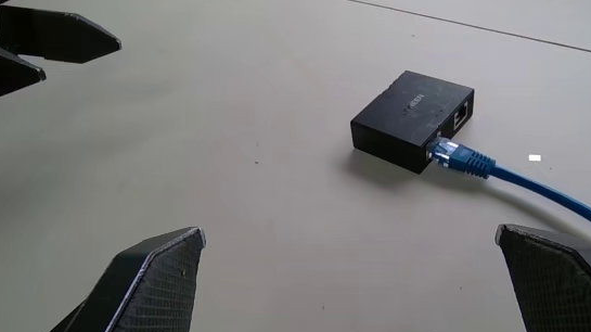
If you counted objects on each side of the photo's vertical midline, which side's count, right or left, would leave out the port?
Left.
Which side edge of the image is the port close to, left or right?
Right.
